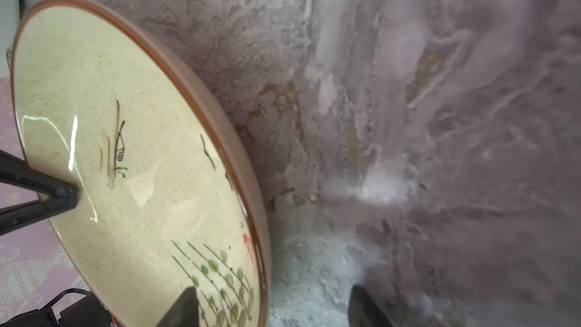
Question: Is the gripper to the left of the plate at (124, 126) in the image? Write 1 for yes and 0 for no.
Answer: 0

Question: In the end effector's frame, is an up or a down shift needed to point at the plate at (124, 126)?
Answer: up

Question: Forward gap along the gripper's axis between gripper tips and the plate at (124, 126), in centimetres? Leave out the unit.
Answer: 7.8

